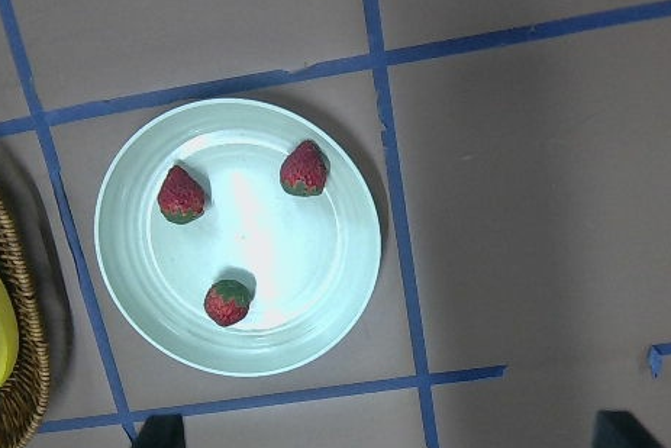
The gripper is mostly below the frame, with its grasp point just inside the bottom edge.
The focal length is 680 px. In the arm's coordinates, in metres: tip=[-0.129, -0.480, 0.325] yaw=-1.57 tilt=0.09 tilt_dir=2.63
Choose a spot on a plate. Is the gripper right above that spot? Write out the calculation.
Plate: pixel (306, 254)
Where the gripper would land: (385, 186)
Offset right in the picture ≈ -0.056 m
Offset up in the picture ≈ -0.046 m
Picture right, in the arm's axes = (cos(yaw), sin(yaw)) = (cos(-1.57), sin(-1.57)) = (0.001, -1.000)
Picture up, in the arm's axes = (-sin(yaw), cos(yaw)) = (1.000, 0.001)
Move = offset right × picture right + offset up × picture up = -0.056 × (0.001, -1.000) + (-0.046) × (1.000, 0.001) = (-0.046, 0.056) m
Target = tip + move = (-0.129, -0.480) + (-0.046, 0.056) = (-0.175, -0.424) m
Distance to move = √((-0.046)² + 0.056²) = 0.072 m
Lined up (within 0.02 m)? 0.072 ≥ 0.02, so no
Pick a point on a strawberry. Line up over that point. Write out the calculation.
Strawberry: pixel (303, 174)
Where the gripper would land: (385, 186)
Offset right in the picture ≈ -0.052 m
Offset up in the picture ≈ 0.015 m
Picture right, in the arm's axes = (cos(yaw), sin(yaw)) = (cos(-1.57), sin(-1.57)) = (0.001, -1.000)
Picture up, in the arm's axes = (-sin(yaw), cos(yaw)) = (1.000, 0.001)
Move = offset right × picture right + offset up × picture up = -0.052 × (0.001, -1.000) + 0.015 × (1.000, 0.001) = (0.015, 0.052) m
Target = tip + move = (-0.129, -0.480) + (0.015, 0.052) = (-0.114, -0.428) m
Distance to move = √(0.015² + 0.052²) = 0.054 m
Lined up before moving (within 0.02 m)? 0.054 ≥ 0.02, so no
